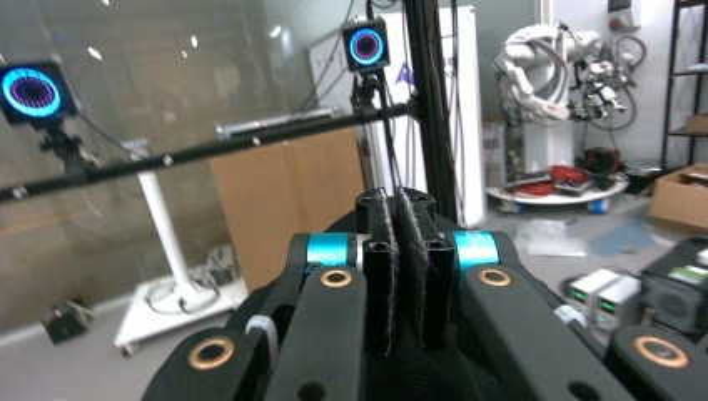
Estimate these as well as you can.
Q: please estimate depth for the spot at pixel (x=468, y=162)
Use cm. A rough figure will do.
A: 217 centimetres
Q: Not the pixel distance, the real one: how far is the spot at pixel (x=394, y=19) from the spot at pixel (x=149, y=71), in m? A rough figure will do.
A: 1.47 metres
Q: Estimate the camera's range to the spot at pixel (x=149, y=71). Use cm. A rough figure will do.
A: 213 centimetres
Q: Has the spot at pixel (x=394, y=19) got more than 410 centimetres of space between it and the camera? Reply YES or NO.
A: NO
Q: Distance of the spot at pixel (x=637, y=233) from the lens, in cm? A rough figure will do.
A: 211 centimetres
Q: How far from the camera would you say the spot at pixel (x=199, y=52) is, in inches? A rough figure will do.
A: 87 inches
